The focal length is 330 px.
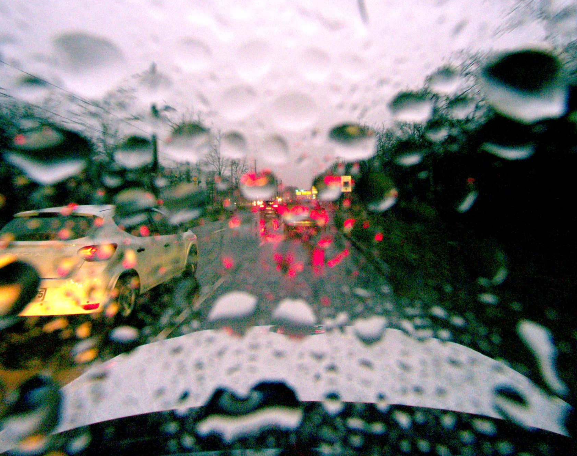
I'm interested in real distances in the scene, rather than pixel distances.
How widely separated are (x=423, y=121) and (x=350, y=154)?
21.1 m

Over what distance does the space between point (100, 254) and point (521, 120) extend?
40.4 feet

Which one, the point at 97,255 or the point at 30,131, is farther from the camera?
the point at 30,131

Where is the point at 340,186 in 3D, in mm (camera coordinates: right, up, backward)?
(5677, 4487, -35916)

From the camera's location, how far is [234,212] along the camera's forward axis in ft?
128

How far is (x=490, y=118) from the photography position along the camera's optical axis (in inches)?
431

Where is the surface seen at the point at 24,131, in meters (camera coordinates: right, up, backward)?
(-17.80, 6.45, -22.18)

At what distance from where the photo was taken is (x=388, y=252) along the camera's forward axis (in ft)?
29.3

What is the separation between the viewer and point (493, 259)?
6.92m

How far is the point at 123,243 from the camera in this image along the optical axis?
4355 mm

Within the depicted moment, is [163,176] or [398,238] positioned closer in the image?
[398,238]

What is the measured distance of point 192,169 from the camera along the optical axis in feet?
91.9

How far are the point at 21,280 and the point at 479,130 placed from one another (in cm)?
1257

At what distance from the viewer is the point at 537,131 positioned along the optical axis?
9.87 metres

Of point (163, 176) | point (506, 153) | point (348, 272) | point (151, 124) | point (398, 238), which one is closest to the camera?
point (506, 153)

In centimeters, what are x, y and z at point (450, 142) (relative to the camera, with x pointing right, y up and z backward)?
(600, 313, -1204)

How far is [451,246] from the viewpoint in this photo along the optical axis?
9.07 metres

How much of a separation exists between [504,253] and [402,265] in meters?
2.37

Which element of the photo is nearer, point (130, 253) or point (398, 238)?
point (130, 253)

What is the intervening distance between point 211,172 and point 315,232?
17.1 m

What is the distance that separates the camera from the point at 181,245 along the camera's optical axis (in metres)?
6.25

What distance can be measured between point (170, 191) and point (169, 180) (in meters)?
0.94

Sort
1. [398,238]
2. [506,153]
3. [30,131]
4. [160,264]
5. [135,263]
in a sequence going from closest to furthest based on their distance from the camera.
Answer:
1. [135,263]
2. [160,264]
3. [506,153]
4. [398,238]
5. [30,131]
